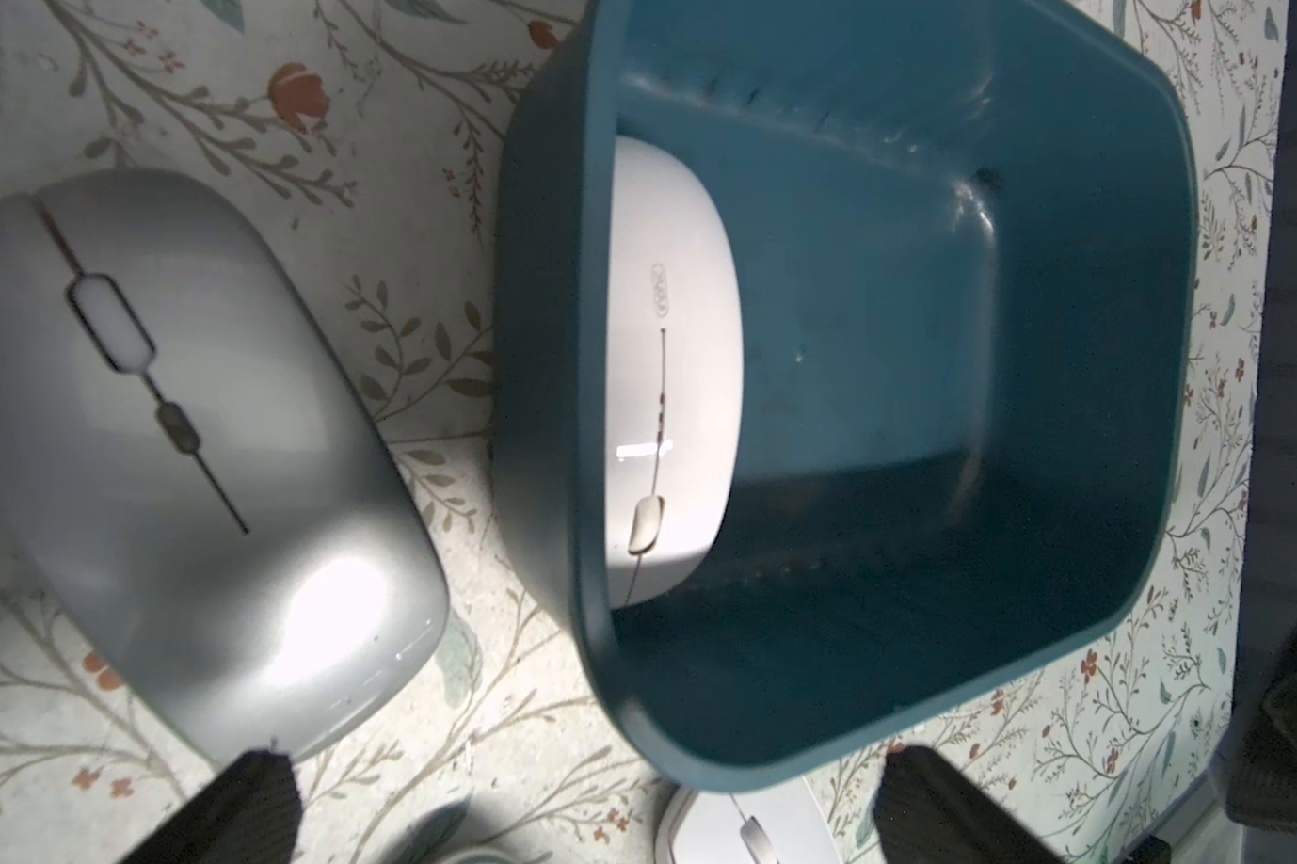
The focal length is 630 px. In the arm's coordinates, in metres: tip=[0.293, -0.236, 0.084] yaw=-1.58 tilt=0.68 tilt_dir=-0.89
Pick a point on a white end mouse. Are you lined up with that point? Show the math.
White end mouse: at (670, 306)
Spot straight below the gripper: (447, 649)
Error right in the image ≈ 0.043 m
Error up in the image ≈ 0.071 m
Image right, in the arm's axes = (cos(yaw), sin(yaw)) = (cos(-1.58), sin(-1.58)) = (-0.009, -1.000)
Image up, in the arm's axes = (-sin(yaw), cos(yaw)) = (1.000, -0.009)
Move = error right × image right + error up × image up = 0.043 × (-0.009, -1.000) + 0.071 × (1.000, -0.009) = (0.071, -0.044) m
Target = tip + move = (0.293, -0.236) + (0.071, -0.044) = (0.364, -0.280) m
Length of the move = √(0.071² + (-0.044)²) = 0.084 m
Lined up (within 0.02 m)? 0.084 ≥ 0.02, so no
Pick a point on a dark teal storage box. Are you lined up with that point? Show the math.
Dark teal storage box: at (934, 145)
Spot straight below the gripper: (447, 649)
Error right in the image ≈ 0.179 m
Error up in the image ≈ 0.134 m
Image right, in the arm's axes = (cos(yaw), sin(yaw)) = (cos(-1.58), sin(-1.58)) = (-0.009, -1.000)
Image up, in the arm's axes = (-sin(yaw), cos(yaw)) = (1.000, -0.009)
Move = error right × image right + error up × image up = 0.179 × (-0.009, -1.000) + 0.134 × (1.000, -0.009) = (0.132, -0.180) m
Target = tip + move = (0.293, -0.236) + (0.132, -0.180) = (0.425, -0.416) m
Length of the move = √(0.132² + (-0.180)²) = 0.223 m
Lined up (within 0.02 m)? 0.223 ≥ 0.02, so no
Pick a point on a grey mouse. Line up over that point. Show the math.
Grey mouse: at (124, 376)
Spot straight below the gripper: (447, 649)
Error right in the image ≈ -0.057 m
Error up in the image ≈ 0.056 m
Image right, in the arm's axes = (cos(yaw), sin(yaw)) = (cos(-1.58), sin(-1.58)) = (-0.009, -1.000)
Image up, in the arm's axes = (-sin(yaw), cos(yaw)) = (1.000, -0.009)
Move = error right × image right + error up × image up = -0.057 × (-0.009, -1.000) + 0.056 × (1.000, -0.009) = (0.057, 0.056) m
Target = tip + move = (0.293, -0.236) + (0.057, 0.056) = (0.350, -0.180) m
Length of the move = √(0.057² + 0.056²) = 0.080 m
Lined up before moving (within 0.02 m)? 0.080 ≥ 0.02, so no
